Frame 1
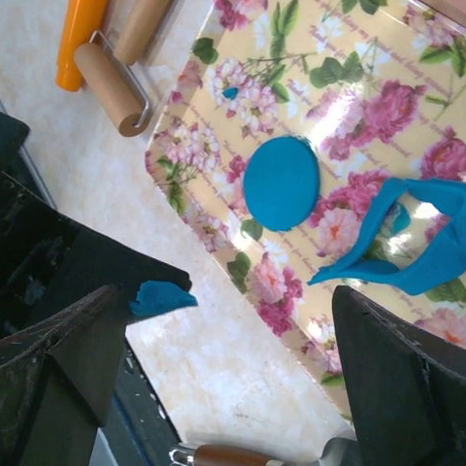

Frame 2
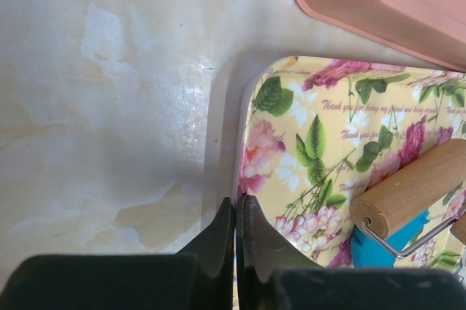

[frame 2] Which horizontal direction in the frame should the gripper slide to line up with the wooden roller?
right
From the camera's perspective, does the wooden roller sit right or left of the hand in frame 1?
left
